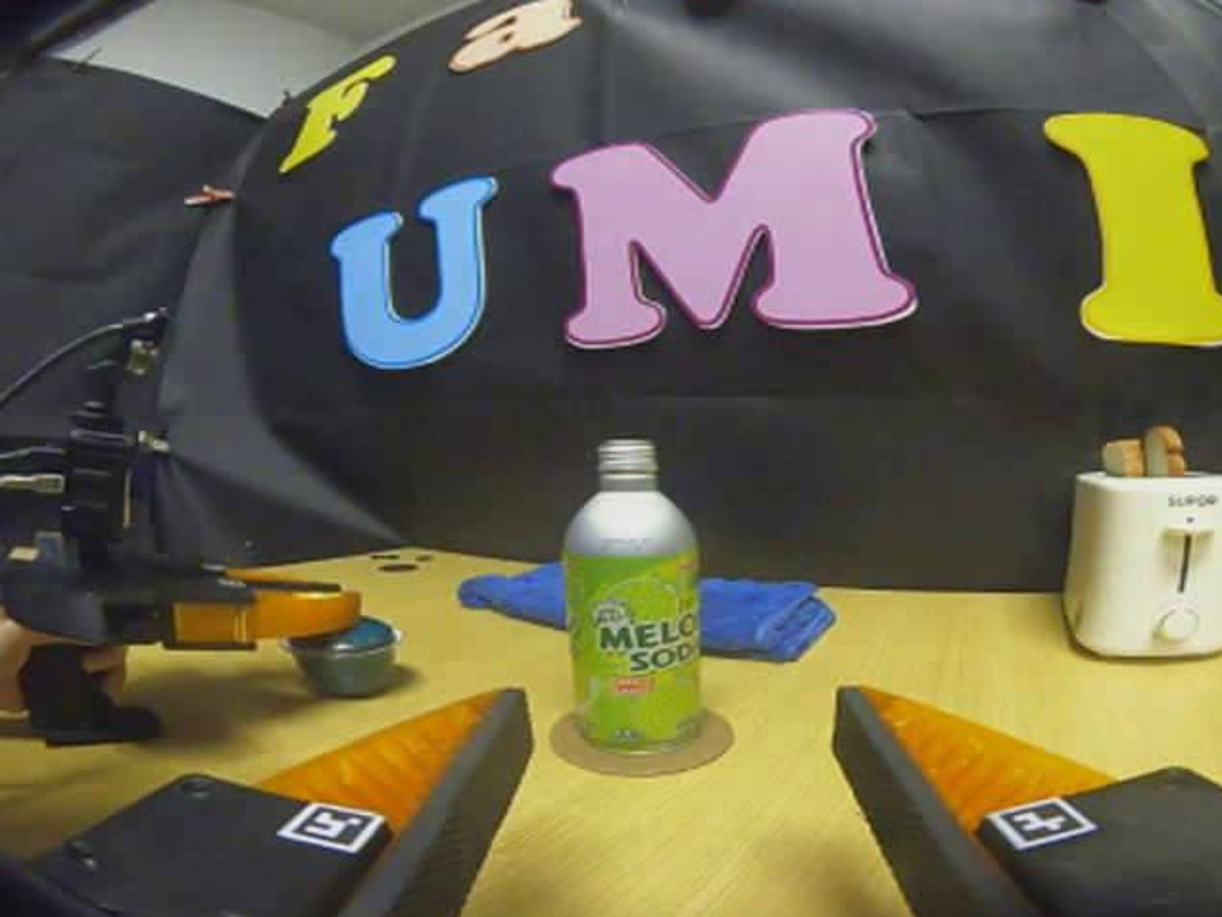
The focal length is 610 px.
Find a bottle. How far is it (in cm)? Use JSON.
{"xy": [629, 535], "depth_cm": 26.4}
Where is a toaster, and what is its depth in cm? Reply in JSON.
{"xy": [1159, 525], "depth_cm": 30.7}
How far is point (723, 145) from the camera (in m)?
0.55
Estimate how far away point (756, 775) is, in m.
0.26
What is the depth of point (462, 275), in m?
0.69
